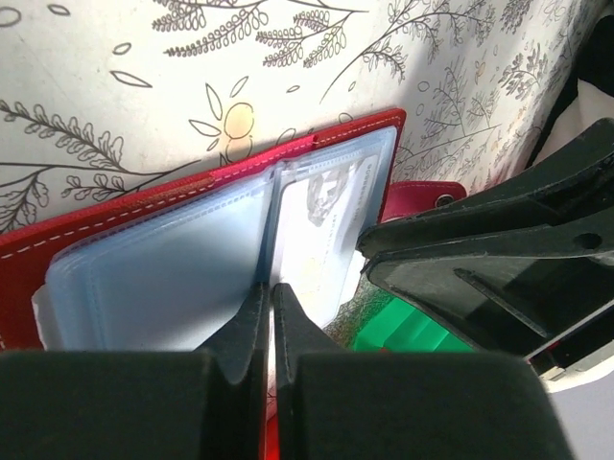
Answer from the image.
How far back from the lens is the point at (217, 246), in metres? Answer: 0.116 metres
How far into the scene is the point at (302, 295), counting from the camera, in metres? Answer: 0.171 metres
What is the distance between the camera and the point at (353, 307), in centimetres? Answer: 24.9 centimetres
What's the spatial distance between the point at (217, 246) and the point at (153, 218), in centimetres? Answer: 2.3 centimetres
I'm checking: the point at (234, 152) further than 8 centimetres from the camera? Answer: yep
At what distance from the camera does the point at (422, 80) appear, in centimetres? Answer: 18.0 centimetres
